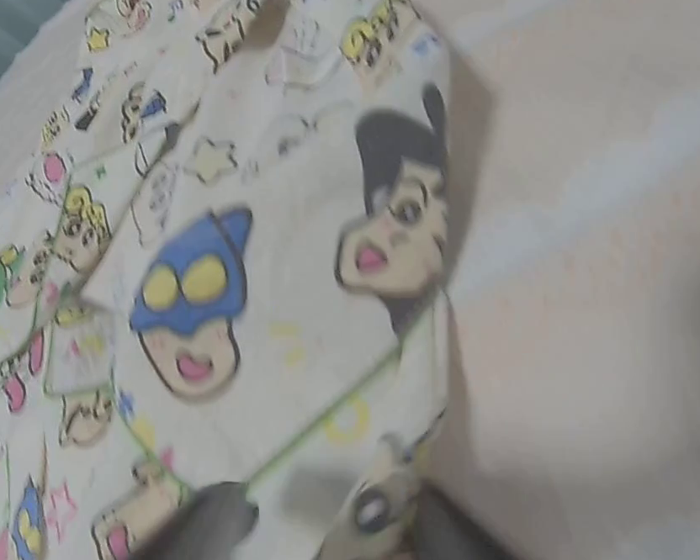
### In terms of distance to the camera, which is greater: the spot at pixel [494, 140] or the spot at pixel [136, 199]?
The spot at pixel [136, 199].

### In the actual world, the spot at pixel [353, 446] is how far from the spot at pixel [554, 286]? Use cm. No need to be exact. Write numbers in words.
Six centimetres.

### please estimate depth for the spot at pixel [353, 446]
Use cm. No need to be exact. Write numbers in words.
Ten centimetres.

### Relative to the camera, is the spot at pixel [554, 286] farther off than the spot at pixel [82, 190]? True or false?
False.

